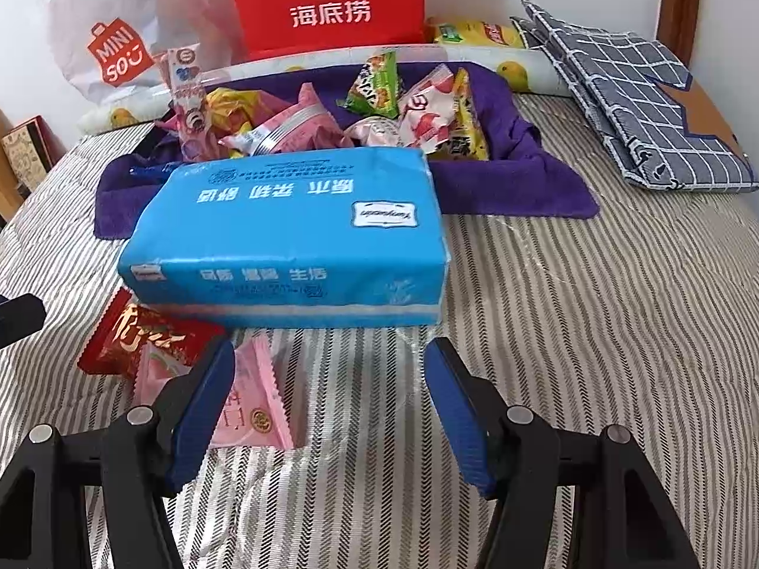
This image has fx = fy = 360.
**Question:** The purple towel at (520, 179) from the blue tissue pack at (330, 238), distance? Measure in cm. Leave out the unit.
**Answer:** 13.9

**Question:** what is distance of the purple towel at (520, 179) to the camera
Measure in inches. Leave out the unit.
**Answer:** 8.1

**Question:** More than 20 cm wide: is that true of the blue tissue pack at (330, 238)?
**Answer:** No.

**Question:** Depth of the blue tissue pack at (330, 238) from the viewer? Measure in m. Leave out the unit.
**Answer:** 0.149

